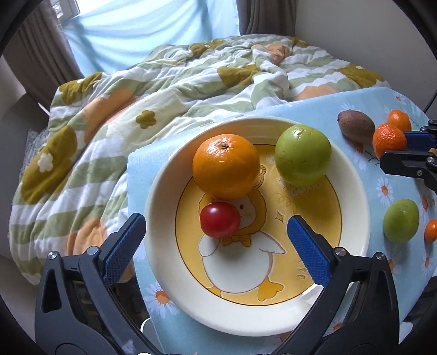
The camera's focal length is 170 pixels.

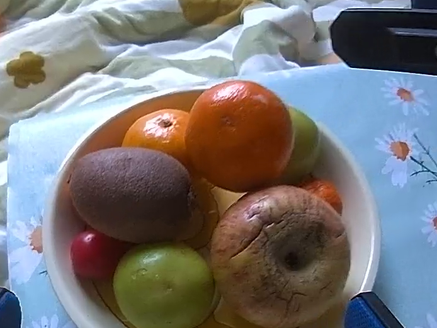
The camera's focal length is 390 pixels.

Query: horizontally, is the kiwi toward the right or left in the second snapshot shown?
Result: left
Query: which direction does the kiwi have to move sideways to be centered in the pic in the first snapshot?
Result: left
